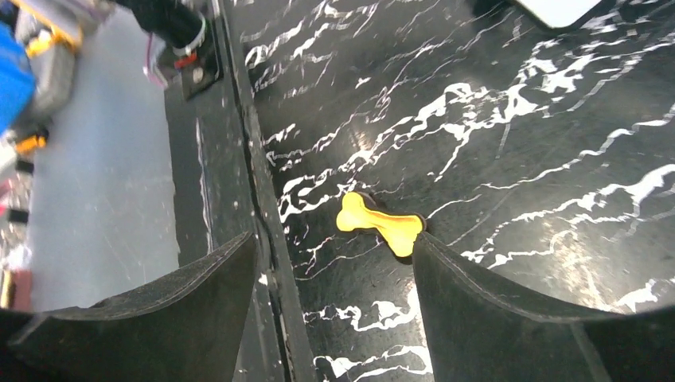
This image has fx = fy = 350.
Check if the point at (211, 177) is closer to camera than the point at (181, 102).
Yes.
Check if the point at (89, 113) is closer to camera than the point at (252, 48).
No.
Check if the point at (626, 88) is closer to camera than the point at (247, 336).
Yes.
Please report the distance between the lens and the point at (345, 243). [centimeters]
31 cm.
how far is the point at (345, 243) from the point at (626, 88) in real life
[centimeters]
24 cm
